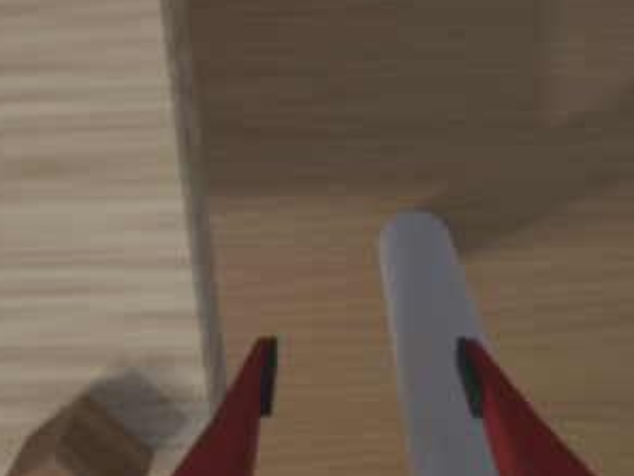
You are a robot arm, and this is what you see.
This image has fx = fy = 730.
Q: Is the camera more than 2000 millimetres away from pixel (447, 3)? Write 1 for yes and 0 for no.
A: 0
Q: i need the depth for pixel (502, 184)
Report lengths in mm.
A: The depth is 890 millimetres.
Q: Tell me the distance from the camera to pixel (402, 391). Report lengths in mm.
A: Maybe 649 millimetres.
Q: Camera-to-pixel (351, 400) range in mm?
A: Looks like 1030 millimetres.
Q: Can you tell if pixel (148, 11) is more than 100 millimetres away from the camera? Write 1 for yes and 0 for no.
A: 1
